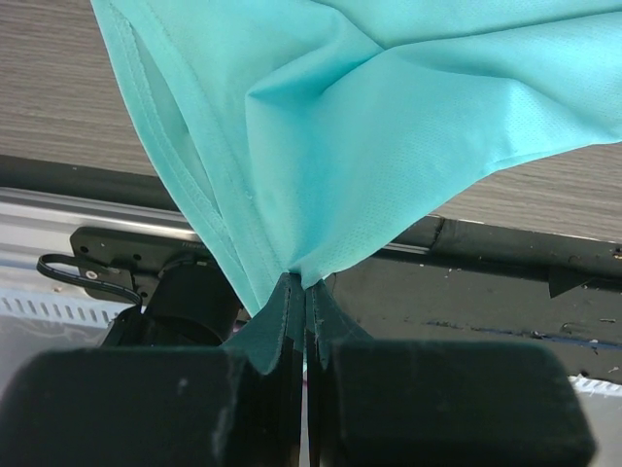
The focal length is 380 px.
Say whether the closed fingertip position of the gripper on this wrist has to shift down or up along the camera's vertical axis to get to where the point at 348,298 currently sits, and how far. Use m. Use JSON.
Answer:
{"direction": "down", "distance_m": 0.032}

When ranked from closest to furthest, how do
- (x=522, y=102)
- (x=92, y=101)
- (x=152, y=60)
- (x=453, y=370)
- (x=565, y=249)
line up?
1. (x=453, y=370)
2. (x=522, y=102)
3. (x=152, y=60)
4. (x=92, y=101)
5. (x=565, y=249)

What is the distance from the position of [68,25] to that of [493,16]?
0.219 metres

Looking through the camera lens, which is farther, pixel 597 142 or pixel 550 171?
pixel 550 171

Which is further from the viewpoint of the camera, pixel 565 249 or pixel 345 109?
pixel 565 249

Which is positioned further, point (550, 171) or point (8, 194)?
point (8, 194)

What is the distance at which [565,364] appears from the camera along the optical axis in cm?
34.2

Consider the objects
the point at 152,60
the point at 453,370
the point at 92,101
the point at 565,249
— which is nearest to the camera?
the point at 453,370

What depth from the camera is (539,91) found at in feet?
0.630

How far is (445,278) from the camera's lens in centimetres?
29.2

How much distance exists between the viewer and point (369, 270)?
0.958 ft

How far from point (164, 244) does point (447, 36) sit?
0.230m

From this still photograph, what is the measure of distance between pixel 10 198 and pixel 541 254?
0.394 m

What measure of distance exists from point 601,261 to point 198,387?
33.6 centimetres

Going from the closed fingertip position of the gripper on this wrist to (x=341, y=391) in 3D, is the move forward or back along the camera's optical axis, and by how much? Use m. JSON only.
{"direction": "back", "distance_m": 0.116}

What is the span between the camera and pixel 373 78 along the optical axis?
0.186 m

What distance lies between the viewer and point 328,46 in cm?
19.2

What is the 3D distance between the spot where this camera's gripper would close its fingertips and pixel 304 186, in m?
0.050

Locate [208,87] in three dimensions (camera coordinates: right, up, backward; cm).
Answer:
(-5.7, 8.2, -20.9)

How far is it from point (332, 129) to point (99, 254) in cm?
21.6

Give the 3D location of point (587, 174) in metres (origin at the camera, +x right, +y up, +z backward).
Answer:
(0.172, 0.038, -0.235)

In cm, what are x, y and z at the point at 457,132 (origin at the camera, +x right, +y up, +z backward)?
(6.5, 4.6, -17.0)

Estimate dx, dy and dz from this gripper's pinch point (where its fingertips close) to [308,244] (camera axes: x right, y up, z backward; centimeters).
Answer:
(0.2, 1.4, -1.4)

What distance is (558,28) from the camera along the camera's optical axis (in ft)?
0.602

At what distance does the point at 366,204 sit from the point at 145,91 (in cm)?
14.1

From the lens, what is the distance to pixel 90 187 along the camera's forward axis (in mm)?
270

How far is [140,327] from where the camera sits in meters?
0.209
